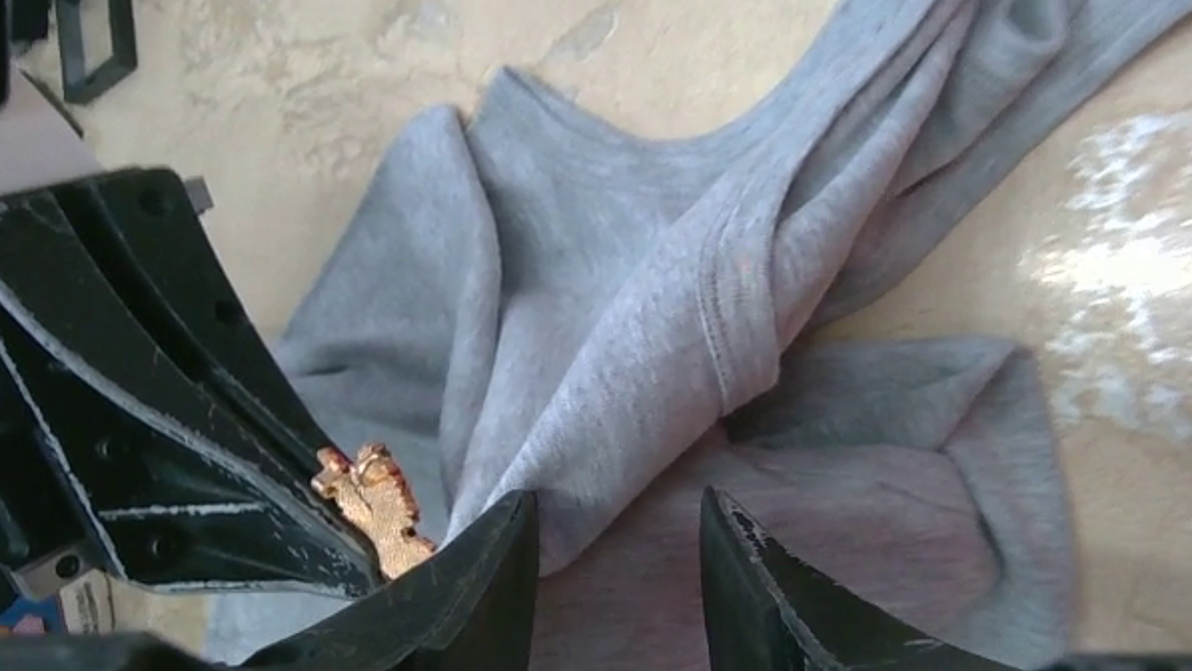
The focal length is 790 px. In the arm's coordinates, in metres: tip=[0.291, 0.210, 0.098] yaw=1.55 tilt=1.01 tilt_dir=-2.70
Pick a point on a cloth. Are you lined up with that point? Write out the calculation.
Cloth: pixel (560, 302)
Going straight down, the gripper lands at: (757, 480)
Offset right in the image ~ -0.077 m
Offset up in the image ~ 0.051 m
Image right, in the arm's axes = (cos(yaw), sin(yaw)) = (cos(1.55), sin(1.55)) = (0.021, 1.000)
Image up, in the arm's axes = (-sin(yaw), cos(yaw)) = (-1.000, 0.021)
Move = offset right * image right + offset up * image up = -0.077 * (0.021, 1.000) + 0.051 * (-1.000, 0.021) = (-0.053, -0.076) m
Goal = tip + move = (0.291, 0.210) + (-0.053, -0.076) = (0.238, 0.134) m
Length of the move = sqrt((-0.053)**2 + (-0.076)**2) = 0.093 m
Lined up (within 0.02 m)? 0.093 >= 0.02, so no
